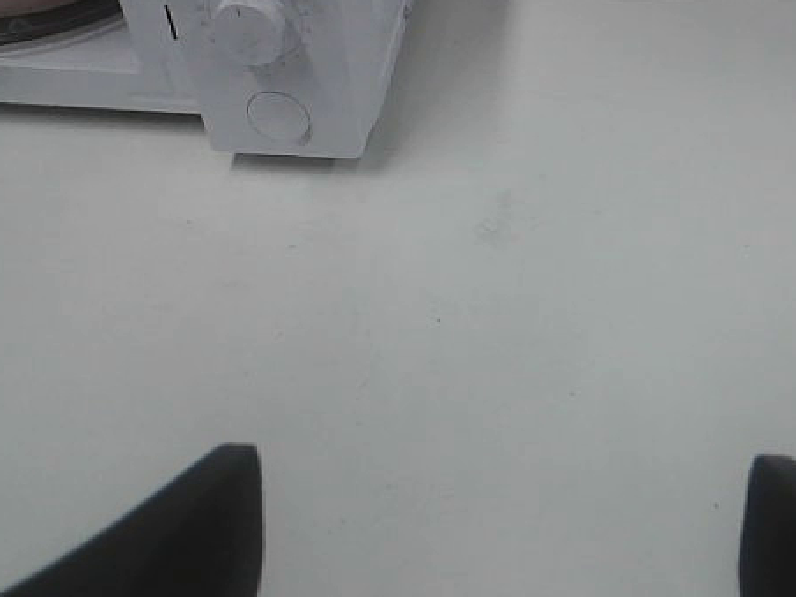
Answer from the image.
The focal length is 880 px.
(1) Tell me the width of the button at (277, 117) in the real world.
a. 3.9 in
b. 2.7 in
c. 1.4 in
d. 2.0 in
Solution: c
